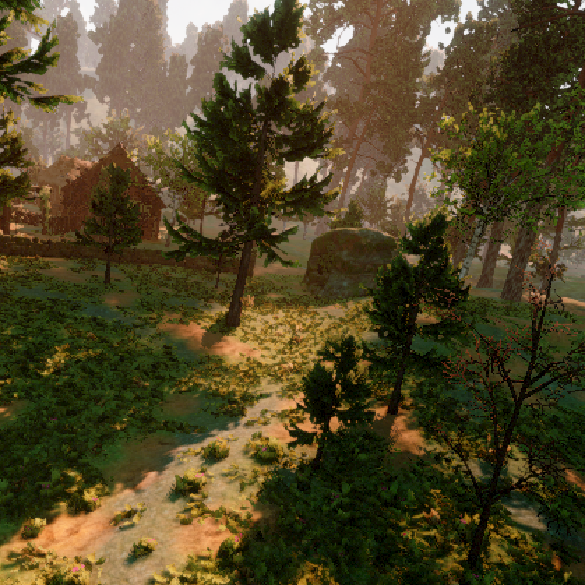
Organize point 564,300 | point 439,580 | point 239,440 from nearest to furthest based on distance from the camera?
point 439,580
point 239,440
point 564,300

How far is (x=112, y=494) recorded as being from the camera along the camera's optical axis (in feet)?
32.1

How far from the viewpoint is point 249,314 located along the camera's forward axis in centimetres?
2335

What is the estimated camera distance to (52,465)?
10.4m

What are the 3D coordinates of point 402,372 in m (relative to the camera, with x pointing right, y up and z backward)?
(3.26, -2.44, -14.06)

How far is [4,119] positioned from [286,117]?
13475mm

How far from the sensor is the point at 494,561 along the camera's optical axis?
28.4 ft

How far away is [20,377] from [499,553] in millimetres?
13788

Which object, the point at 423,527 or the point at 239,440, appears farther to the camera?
the point at 239,440

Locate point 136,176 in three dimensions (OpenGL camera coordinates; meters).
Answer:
(-13.28, 9.73, -36.42)

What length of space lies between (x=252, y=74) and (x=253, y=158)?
3.31 metres

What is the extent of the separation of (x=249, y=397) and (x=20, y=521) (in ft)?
26.2

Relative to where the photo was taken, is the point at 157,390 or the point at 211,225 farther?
the point at 211,225

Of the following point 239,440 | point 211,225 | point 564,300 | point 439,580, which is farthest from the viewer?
point 211,225

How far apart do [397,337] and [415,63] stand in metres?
52.4

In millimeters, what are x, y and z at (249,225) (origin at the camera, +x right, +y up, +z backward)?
(-1780, 2606, -17414)

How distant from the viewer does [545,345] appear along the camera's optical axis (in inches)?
919

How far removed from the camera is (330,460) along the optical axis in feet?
37.2

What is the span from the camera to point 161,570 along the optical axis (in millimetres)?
7377

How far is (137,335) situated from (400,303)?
429 inches

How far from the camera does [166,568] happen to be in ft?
24.5

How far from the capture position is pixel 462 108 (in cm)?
5462

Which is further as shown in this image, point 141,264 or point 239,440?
point 141,264
